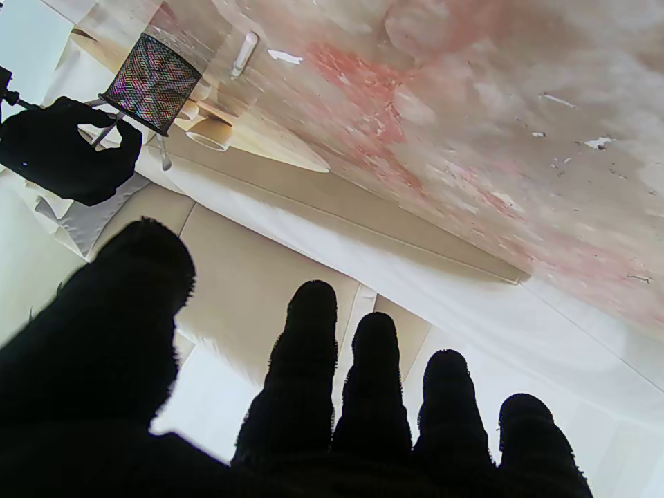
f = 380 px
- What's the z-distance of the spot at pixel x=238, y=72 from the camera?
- 36.7 cm.
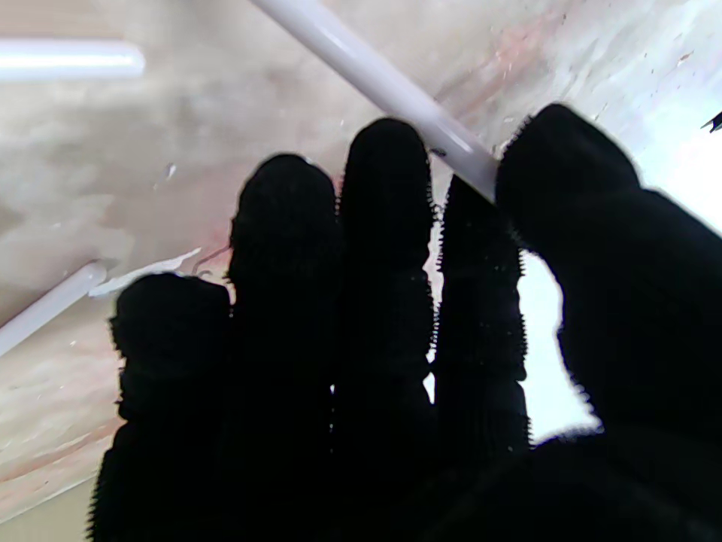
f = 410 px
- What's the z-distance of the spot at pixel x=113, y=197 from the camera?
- 13.1 cm.
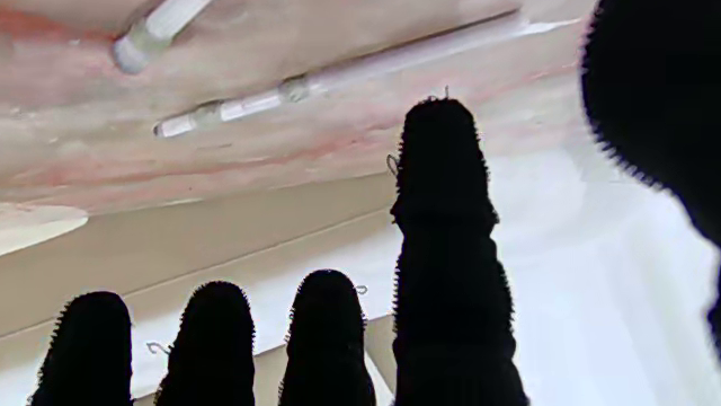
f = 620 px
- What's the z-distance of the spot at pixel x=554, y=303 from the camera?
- 66.1 cm.
